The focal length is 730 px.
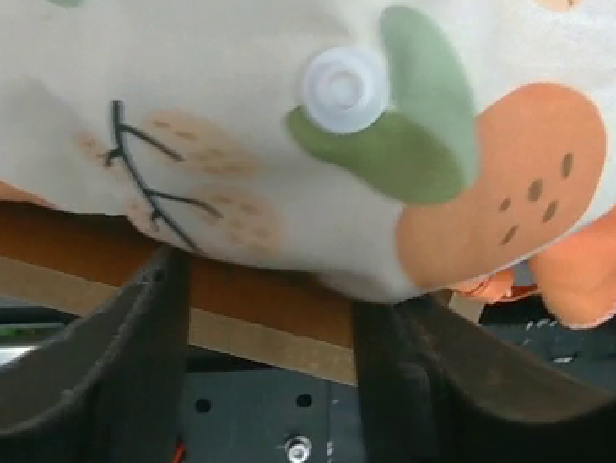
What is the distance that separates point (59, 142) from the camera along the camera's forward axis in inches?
4.43

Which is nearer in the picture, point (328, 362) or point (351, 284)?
point (351, 284)

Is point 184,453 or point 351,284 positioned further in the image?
point 184,453

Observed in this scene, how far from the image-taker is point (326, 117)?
97 mm

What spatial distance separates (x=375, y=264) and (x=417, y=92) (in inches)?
1.07

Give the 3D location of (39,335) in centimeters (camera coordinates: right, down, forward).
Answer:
(-10.7, 4.1, 29.0)

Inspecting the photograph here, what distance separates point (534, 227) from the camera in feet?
0.37

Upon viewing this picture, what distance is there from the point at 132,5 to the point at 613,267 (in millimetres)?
145

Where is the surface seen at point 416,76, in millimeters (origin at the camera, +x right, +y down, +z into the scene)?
(14, -21, 96)

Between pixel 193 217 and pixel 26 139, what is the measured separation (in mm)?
30

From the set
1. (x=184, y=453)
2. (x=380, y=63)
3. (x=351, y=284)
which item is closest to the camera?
(x=380, y=63)

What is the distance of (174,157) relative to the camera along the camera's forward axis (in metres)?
0.11

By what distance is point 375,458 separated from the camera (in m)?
0.12

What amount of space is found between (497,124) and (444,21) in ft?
0.06

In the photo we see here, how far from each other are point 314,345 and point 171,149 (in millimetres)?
51

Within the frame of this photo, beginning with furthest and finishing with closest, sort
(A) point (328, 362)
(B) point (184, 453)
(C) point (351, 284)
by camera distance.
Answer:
1. (B) point (184, 453)
2. (A) point (328, 362)
3. (C) point (351, 284)

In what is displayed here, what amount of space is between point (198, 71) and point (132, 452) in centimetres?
4.9

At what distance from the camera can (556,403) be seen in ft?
0.24

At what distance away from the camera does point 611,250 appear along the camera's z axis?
0.19 meters

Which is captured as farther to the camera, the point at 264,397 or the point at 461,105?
the point at 264,397

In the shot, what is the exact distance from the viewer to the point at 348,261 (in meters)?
0.11

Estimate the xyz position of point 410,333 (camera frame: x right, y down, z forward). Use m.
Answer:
(0.014, 0.014, 0.101)

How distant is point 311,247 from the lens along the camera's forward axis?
110 millimetres
